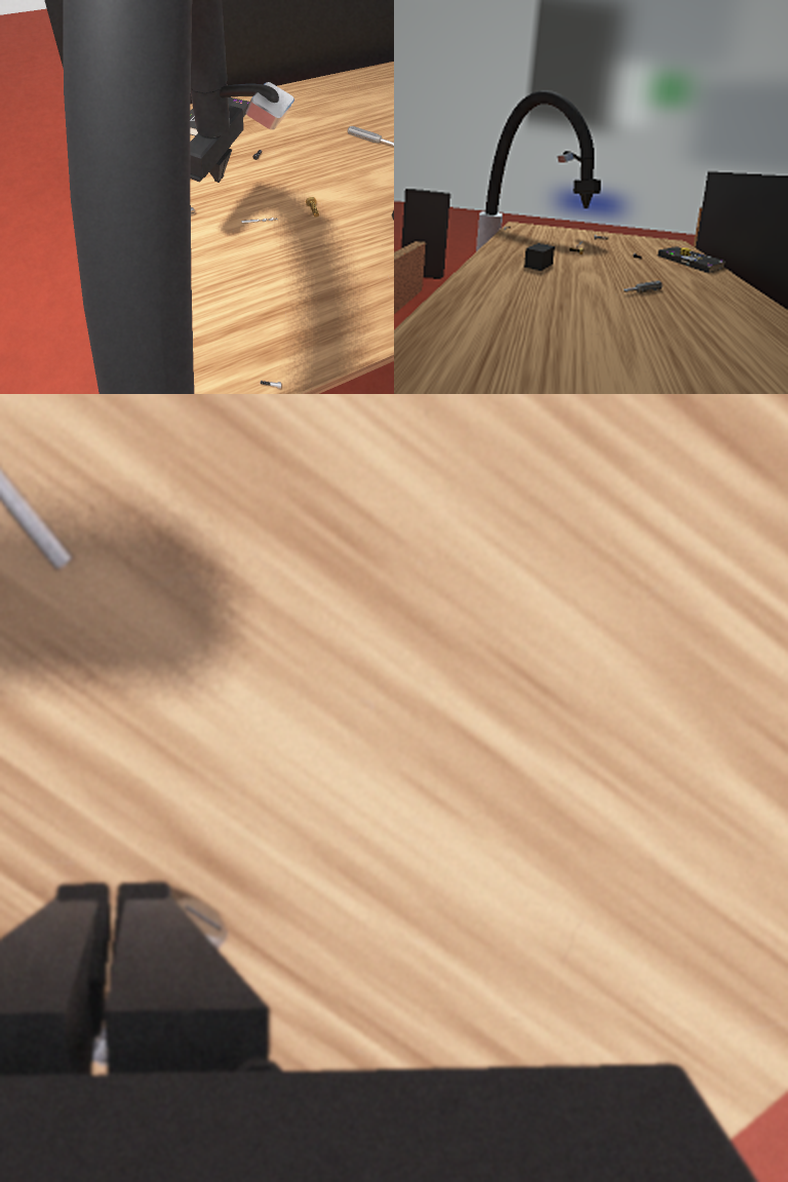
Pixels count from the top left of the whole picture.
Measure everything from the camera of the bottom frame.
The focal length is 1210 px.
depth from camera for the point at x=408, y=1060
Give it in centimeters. 31.4 centimeters
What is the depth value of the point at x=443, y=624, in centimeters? 27.2 centimeters
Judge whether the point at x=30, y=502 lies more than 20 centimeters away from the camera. yes
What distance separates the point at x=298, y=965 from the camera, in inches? 12.0 inches
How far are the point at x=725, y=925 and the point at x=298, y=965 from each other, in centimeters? 10.1 centimeters
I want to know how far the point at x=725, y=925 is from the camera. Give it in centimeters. 30.1 centimeters
